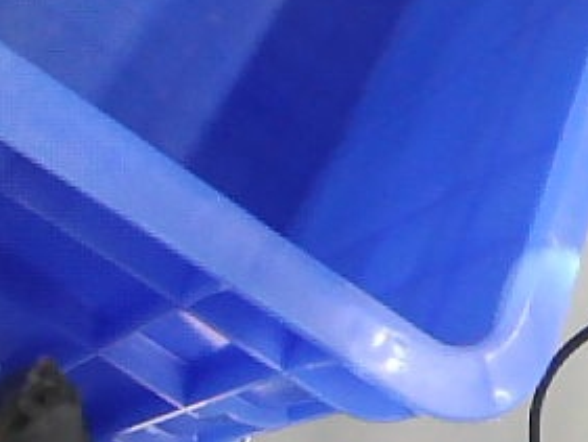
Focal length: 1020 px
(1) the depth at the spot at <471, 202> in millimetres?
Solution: 266 millimetres
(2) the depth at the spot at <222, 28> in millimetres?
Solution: 408 millimetres
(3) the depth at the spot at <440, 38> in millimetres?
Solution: 388 millimetres
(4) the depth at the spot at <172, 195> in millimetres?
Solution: 185 millimetres
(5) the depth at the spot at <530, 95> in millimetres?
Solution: 276 millimetres
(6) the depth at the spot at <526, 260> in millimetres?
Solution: 224 millimetres
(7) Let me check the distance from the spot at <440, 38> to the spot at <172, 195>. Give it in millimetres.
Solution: 227 millimetres
